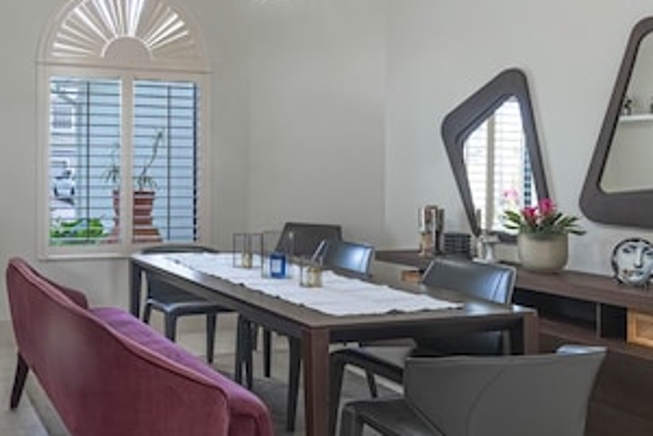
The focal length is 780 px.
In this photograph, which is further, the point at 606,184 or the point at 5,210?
the point at 5,210

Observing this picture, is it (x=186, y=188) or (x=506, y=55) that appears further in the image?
(x=186, y=188)

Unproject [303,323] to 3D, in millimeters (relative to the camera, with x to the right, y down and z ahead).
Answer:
(-83, 336, 2574)

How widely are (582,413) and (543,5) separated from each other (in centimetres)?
271

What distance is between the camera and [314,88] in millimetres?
5873

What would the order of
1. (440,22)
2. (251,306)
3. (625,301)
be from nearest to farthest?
1. (251,306)
2. (625,301)
3. (440,22)

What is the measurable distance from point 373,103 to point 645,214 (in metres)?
2.25

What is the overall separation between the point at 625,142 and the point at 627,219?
37 centimetres

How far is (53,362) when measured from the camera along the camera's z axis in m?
2.83

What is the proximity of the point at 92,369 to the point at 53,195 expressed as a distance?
10.3 ft

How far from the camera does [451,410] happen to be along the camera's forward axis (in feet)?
7.45

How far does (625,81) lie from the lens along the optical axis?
4.06 m

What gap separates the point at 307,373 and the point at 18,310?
1.59 metres

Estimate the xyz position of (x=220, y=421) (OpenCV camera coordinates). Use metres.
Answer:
(-0.34, 0.63, 2.47)

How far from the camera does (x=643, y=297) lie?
3.52 metres

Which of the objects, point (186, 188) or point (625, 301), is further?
point (186, 188)

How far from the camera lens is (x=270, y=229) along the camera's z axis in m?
6.00

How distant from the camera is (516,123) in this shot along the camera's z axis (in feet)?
15.5

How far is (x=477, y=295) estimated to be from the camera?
11.3 feet

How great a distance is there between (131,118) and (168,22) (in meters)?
0.78

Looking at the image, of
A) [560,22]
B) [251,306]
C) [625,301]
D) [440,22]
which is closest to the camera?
[251,306]

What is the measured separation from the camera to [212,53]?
5789 millimetres

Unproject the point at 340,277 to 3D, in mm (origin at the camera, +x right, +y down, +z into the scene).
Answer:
(49, 263, 3609)
